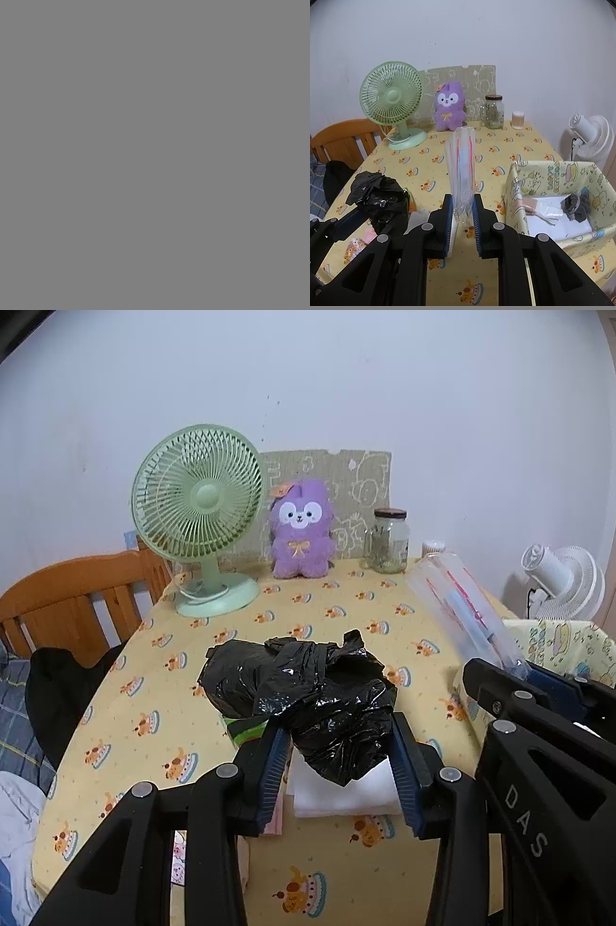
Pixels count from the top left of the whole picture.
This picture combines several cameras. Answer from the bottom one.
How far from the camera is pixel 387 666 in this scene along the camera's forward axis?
1.156 ft

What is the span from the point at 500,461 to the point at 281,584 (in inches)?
27.36

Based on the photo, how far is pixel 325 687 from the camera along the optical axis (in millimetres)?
105

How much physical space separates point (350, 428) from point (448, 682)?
1.931 ft

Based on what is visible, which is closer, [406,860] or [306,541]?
[406,860]

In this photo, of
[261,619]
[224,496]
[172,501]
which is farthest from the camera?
[261,619]

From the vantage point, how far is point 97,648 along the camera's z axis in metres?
0.76

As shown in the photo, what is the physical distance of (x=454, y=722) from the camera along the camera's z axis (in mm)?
261

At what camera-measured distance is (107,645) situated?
0.77m

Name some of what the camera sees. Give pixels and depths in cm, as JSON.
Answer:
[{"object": "black bag", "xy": [305, 694], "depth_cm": 9.9}, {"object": "green packet", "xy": [245, 730], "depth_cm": 24.8}]

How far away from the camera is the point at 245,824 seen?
62 millimetres

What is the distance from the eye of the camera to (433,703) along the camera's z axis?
0.950ft

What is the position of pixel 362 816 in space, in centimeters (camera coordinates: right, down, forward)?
(4.0, 15.6, 18.8)

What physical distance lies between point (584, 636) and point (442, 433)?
59.7cm

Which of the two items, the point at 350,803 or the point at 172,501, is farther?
the point at 172,501

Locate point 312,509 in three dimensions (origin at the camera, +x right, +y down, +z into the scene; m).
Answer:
(0.007, -0.231, 0.593)

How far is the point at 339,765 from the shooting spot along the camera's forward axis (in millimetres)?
103

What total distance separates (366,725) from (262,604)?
0.44 m
